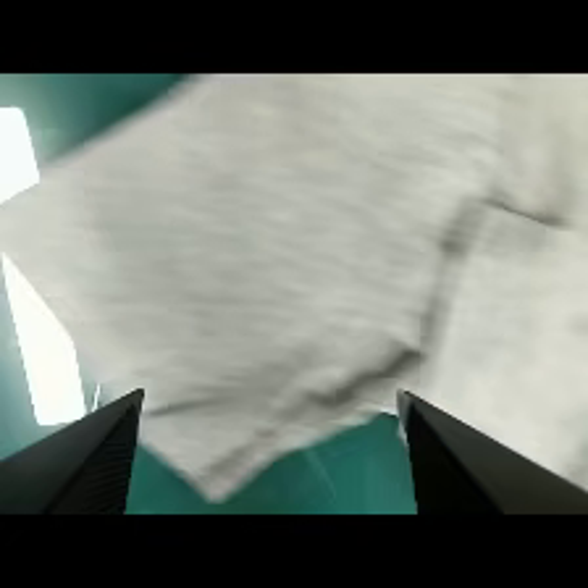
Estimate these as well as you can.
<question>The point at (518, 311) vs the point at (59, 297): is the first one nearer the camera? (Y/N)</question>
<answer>N</answer>
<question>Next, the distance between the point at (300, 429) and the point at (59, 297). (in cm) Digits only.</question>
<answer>13.3</answer>
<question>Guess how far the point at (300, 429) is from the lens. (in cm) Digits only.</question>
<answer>31.9</answer>
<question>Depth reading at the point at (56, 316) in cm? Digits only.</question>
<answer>27.7</answer>
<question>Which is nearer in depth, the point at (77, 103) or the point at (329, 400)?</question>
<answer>point at (77, 103)</answer>
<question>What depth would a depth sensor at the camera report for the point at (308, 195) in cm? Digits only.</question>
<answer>28.3</answer>
